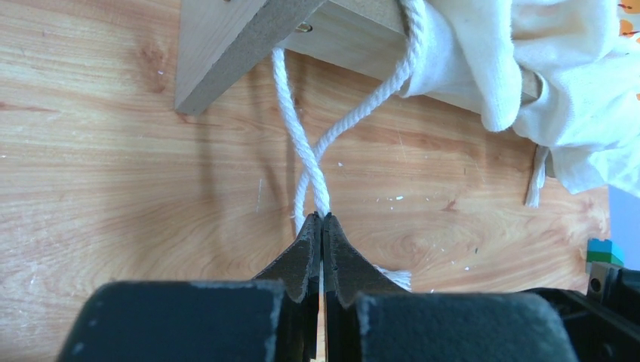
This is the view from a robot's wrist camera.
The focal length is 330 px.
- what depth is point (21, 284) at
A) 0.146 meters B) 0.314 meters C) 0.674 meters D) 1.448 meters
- A) 0.146 meters
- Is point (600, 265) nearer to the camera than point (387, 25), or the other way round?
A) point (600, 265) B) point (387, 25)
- B) point (387, 25)
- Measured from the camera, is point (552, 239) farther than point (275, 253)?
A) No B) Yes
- B) Yes
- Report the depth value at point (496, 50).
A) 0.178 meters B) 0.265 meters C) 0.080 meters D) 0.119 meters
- D) 0.119 meters
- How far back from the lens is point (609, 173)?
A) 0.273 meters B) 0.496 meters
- A) 0.273 meters
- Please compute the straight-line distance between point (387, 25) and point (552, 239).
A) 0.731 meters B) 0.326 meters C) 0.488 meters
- C) 0.488 meters
